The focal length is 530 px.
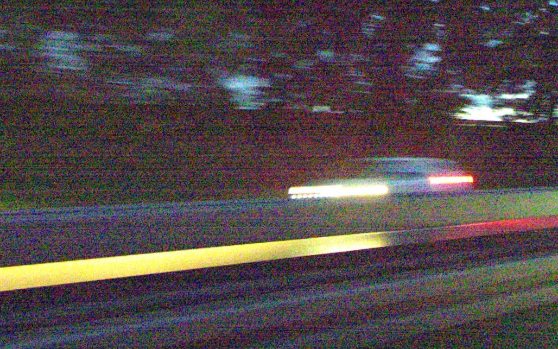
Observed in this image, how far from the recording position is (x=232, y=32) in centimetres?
1588

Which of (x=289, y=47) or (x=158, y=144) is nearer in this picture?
(x=158, y=144)

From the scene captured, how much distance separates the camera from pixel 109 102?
16.5m

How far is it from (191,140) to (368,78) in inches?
339

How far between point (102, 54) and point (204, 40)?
3956mm

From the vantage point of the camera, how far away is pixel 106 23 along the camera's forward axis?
17.5 meters

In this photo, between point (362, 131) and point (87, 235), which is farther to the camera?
point (362, 131)

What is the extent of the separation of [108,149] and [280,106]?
690 cm

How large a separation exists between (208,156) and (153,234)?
860 cm

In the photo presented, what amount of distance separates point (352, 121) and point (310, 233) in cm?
2011

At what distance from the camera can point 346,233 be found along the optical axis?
10.3 ft

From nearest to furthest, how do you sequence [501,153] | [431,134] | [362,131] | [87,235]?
[87,235] → [362,131] → [431,134] → [501,153]

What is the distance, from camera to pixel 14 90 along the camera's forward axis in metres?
14.5

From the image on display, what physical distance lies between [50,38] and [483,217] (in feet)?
53.6

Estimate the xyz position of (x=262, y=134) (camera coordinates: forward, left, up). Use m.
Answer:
(20.64, 0.68, 1.49)

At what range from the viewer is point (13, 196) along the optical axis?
1404 centimetres

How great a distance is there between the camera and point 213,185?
1742 centimetres

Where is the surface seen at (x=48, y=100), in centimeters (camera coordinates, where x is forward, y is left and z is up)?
(1640, 737, 226)

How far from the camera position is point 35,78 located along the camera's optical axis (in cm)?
1506

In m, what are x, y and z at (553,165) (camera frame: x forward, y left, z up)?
(30.95, -15.03, 0.53)

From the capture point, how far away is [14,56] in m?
14.5

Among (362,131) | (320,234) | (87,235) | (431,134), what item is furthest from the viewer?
(431,134)

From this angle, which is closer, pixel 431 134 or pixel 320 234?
pixel 320 234
